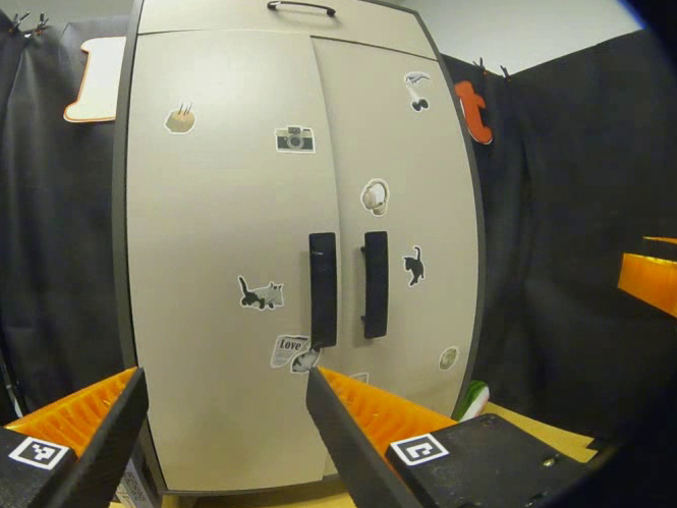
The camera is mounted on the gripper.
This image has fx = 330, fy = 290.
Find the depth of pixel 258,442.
34.5 centimetres

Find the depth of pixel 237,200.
32.1 centimetres

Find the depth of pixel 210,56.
30.8 centimetres

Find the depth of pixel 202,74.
30.4 centimetres

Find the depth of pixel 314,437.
37.5 centimetres

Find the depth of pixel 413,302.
41.7 centimetres

